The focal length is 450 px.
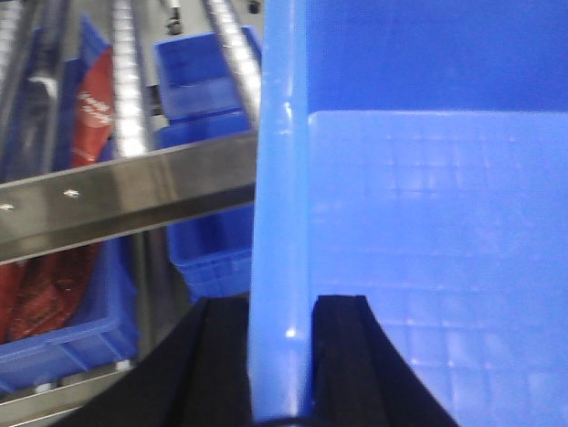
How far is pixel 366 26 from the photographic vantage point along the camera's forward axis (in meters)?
0.27

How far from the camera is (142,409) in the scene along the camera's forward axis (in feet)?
0.23

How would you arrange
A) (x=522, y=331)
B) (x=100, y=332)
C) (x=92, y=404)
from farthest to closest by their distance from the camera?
(x=100, y=332)
(x=522, y=331)
(x=92, y=404)

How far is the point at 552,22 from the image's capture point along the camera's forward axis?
275mm

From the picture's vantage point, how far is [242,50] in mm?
581

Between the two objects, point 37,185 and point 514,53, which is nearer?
point 514,53

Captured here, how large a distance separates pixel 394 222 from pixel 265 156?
0.593 ft

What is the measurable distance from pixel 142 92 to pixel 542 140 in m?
0.40

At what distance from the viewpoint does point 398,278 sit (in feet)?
0.92

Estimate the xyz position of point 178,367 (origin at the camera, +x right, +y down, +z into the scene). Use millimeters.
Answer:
(-19, 27, 82)

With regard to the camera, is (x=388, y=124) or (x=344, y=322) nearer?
(x=344, y=322)

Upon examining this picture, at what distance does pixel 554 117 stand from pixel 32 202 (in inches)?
17.02

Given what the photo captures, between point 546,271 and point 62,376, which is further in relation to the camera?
point 62,376

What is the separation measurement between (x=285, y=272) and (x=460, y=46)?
0.782ft

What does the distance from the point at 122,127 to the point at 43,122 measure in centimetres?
17.3

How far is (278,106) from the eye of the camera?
0.14 metres

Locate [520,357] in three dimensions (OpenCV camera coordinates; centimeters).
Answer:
(13.3, 8.1, 26.3)

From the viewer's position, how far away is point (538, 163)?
31.7cm

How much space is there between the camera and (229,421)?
7.6cm

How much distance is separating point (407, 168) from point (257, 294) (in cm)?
22.7

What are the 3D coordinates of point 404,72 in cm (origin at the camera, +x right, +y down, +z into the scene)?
(8.1, -9.5, 30.3)

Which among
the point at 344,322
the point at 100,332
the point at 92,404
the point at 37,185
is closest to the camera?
the point at 92,404

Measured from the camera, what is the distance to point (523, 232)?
29.6cm
